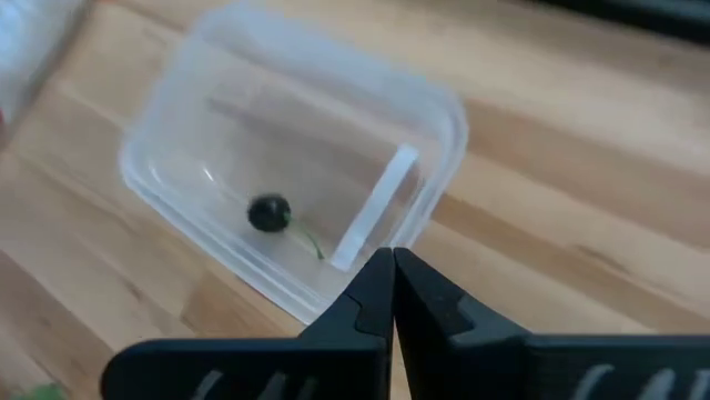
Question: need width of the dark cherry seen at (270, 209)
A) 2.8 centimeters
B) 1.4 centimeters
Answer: A)

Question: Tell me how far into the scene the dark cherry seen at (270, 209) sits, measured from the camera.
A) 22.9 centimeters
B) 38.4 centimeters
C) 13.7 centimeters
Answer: A)

